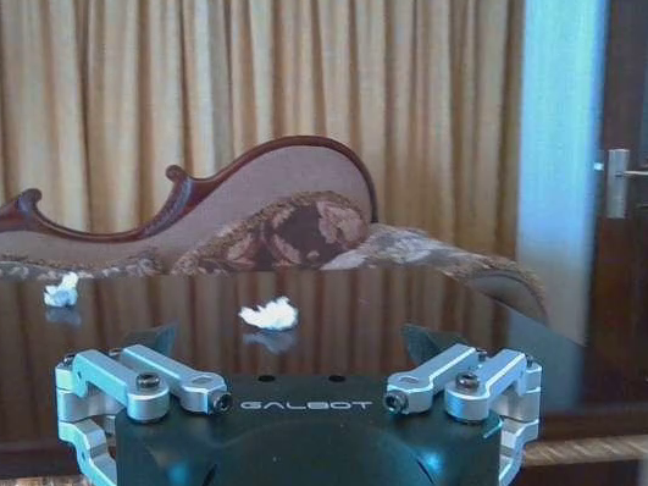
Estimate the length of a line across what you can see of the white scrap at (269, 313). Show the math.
Real span ~ 6.1 cm
Edges: (239, 313), (297, 313)
Span in the image = 297 - 239 = 58 px
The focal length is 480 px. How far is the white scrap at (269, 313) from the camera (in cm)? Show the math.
Distance = focal length * real span / span in the image = 480 * 6.1 / 58 = 50.5 cm
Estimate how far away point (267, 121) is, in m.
2.413
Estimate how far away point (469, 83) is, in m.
2.534
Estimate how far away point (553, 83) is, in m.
1.906
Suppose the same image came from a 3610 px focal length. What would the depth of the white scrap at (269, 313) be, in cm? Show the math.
Distance = focal length * real span / span in the image = 3610 * 6.1 / 58 = 379.7 cm
